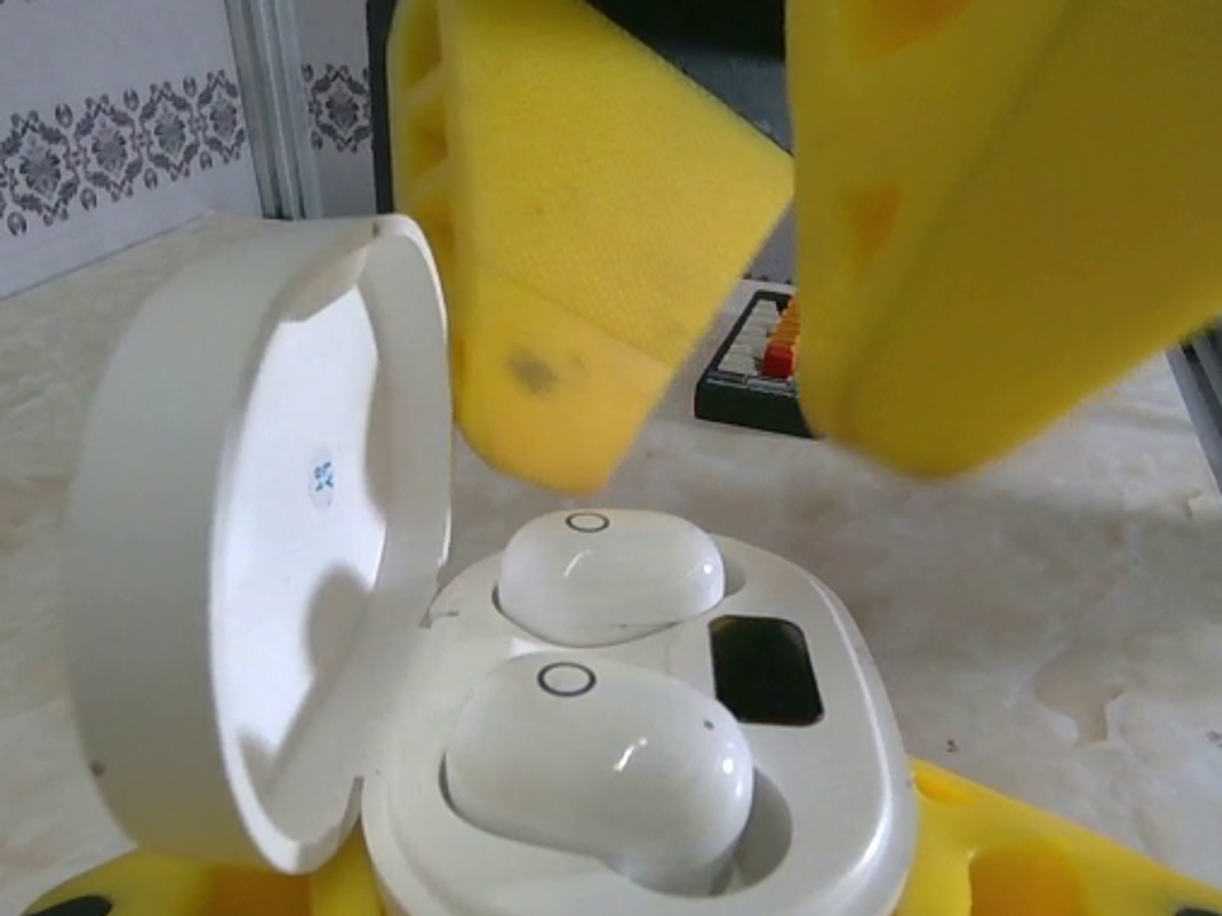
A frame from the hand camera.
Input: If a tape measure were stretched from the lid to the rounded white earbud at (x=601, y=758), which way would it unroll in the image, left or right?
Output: Right.
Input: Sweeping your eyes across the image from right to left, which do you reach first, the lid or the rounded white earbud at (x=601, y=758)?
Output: The rounded white earbud.
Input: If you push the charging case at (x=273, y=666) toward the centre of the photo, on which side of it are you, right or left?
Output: Left.
